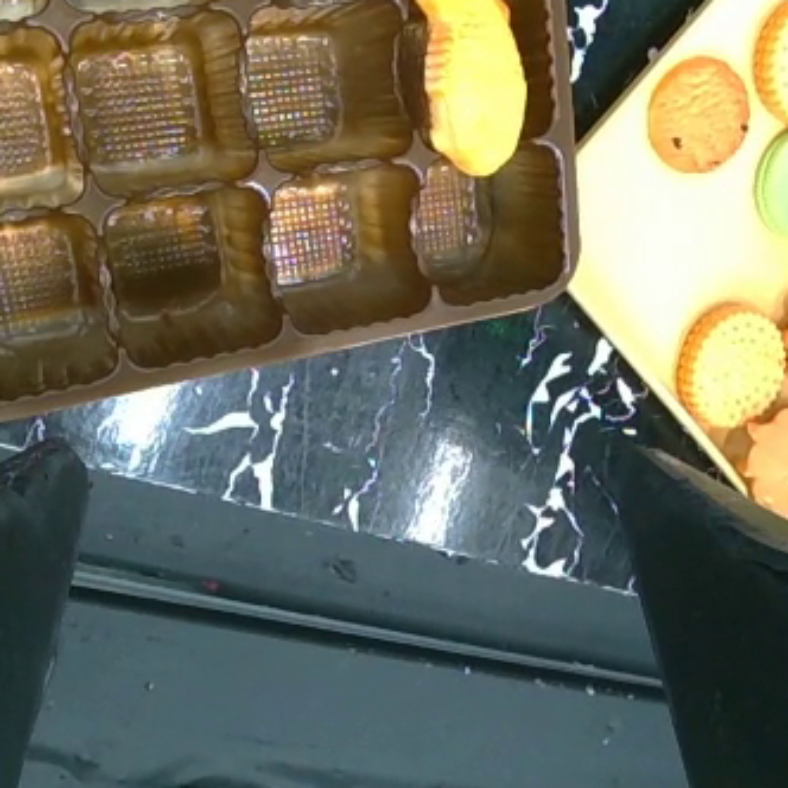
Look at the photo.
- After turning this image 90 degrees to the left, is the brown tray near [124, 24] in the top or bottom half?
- bottom
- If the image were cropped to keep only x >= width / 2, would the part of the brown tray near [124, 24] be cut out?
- yes
